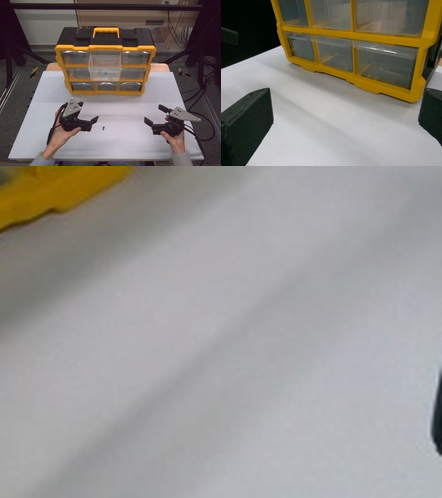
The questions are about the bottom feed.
(1) How far from the camera would you say the surface at 353,360 is?
Solution: The surface at 353,360 sits 29.2 centimetres from the camera.
(2) Along the viewing direction, how far away is the surface at 392,312?
Solution: The surface at 392,312 has a depth from the camera of 31.5 centimetres.
(3) What's farther from the viewpoint: the surface at 4,468 or the surface at 105,284?
Solution: When the surface at 4,468 and the surface at 105,284 are compared by camera distance, the farther is the surface at 105,284.
